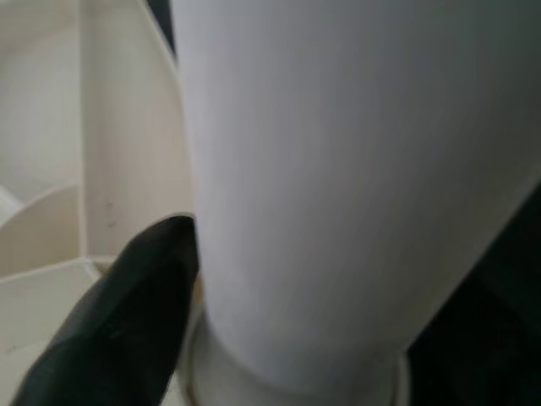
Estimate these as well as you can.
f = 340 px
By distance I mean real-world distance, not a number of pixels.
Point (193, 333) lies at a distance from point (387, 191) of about 5.1 cm.
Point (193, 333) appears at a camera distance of 7.6 cm.
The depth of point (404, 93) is 7.3 cm.
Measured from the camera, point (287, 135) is 6.2 cm away.
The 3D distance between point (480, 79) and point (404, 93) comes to 1.5 cm.
